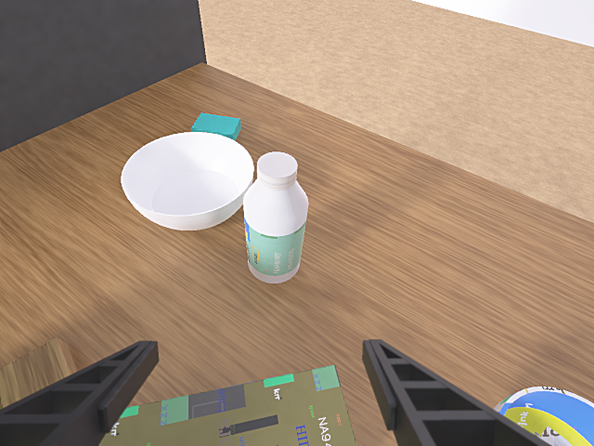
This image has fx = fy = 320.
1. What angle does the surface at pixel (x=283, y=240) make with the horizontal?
90°
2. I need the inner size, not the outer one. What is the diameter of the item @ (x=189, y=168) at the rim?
5.3 inches
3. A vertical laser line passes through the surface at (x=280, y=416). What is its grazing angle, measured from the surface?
90°
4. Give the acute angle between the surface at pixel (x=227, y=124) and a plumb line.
90°
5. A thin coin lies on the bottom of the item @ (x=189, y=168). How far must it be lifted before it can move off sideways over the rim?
1.7 inches
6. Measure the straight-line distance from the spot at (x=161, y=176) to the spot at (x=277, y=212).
8.3 inches
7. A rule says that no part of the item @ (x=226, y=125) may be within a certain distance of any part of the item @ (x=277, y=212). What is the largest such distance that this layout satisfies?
7.0 inches
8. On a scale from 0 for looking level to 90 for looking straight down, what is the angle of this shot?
50°
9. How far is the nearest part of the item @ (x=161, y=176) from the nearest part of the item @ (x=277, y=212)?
1.1 inches
